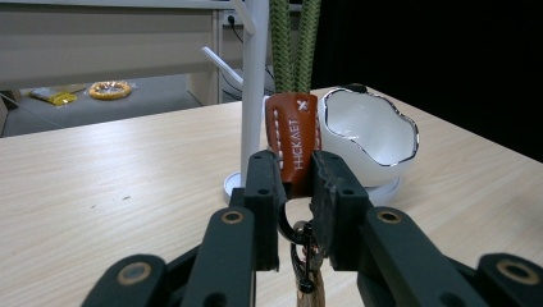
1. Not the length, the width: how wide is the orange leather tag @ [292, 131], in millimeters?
roughly 20 mm
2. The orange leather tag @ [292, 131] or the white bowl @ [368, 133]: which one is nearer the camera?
the orange leather tag
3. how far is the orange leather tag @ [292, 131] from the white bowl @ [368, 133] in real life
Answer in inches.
roughly 12.3 in
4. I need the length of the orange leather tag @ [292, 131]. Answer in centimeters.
roughly 4.0 cm
